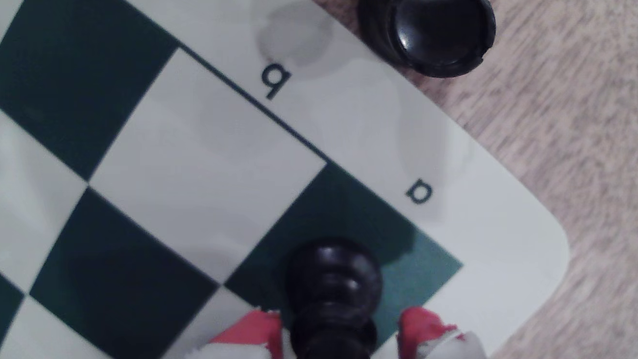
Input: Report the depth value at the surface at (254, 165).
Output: It's about 4.7 in away.
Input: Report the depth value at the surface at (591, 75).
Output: It's about 4.4 in away.
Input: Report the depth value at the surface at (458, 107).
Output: It's about 4.5 in away.
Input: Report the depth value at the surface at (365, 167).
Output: It's about 4.7 in away.
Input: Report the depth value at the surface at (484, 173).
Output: It's about 4.7 in away.
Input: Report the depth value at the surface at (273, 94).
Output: It's about 4.5 in away.
